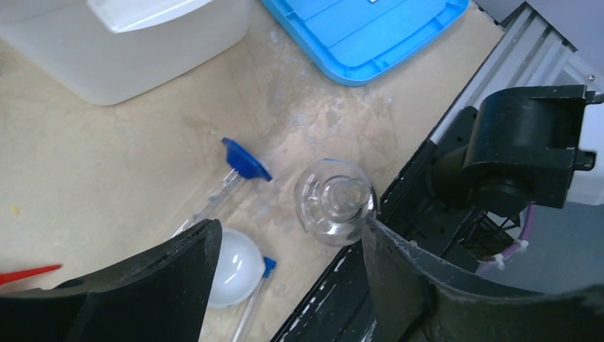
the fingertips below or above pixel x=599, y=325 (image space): above
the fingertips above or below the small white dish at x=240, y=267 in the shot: above
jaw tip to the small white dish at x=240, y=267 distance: 0.145 metres
